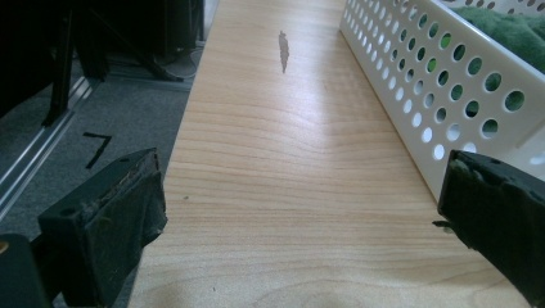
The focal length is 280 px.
The green cloth at (513, 30): how much farther than pixel (296, 199)? Reply in plain English.
Answer:
With pixel (296, 199) set to zero depth, the green cloth at (513, 30) sits at 2 inches.
Quick check: how far is the basket wall at (417, 90) from pixel (237, 99)? Reply in plain English.
Answer:
Pixel (237, 99) lies at a distance from the basket wall at (417, 90) of about 5 inches.
I want to know how far the green cloth at (513, 30) is from pixel (296, 199). Reply in plain English.
Answer:
Pixel (296, 199) lies at a distance from the green cloth at (513, 30) of about 8 inches.
Tell me the distance between the camera and pixel (61, 193). Reply in plain English.
Answer:
Pixel (61, 193) sits 32 inches from the camera.
is pixel (253, 232) nearer to camera compared to pixel (225, 127)
Write 1 for yes and 0 for no.
Answer:
1
Given 10 inches, is the basket wall at (417, 90) nearer the camera than that? Write 1 for yes and 0 for no.
Answer:
1
